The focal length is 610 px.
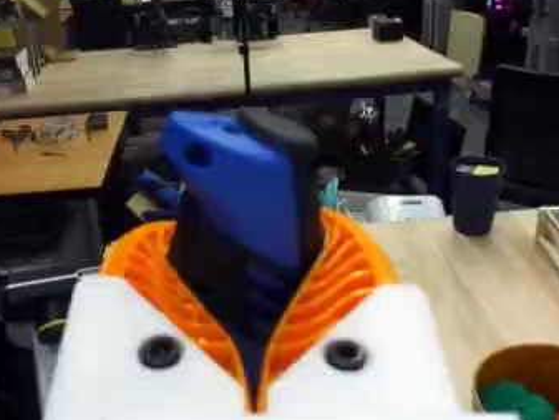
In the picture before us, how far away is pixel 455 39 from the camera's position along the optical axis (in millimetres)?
3687

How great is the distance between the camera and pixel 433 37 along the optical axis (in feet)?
12.777

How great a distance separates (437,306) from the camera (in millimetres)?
792

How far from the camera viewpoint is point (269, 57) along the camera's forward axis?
10.058 feet

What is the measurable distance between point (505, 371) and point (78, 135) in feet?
5.240

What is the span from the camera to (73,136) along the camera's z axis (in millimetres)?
1847

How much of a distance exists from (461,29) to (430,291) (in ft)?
10.450

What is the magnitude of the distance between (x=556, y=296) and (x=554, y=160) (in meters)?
1.122

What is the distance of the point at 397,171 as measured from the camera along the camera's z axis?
287.0 centimetres

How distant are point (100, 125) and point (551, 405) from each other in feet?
5.565

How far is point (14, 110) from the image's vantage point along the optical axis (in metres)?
2.273

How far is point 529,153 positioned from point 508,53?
260.2cm

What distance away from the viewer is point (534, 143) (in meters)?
1.802

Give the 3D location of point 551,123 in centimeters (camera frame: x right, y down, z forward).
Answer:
(76.9, -24.7, 177.1)

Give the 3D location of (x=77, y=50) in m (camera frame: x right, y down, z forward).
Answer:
(-1.214, -0.956, 3.528)

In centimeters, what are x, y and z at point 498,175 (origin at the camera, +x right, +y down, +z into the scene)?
(32.6, -5.3, 93.2)

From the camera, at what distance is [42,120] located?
80.19 inches

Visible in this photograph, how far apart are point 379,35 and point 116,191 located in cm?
190.2
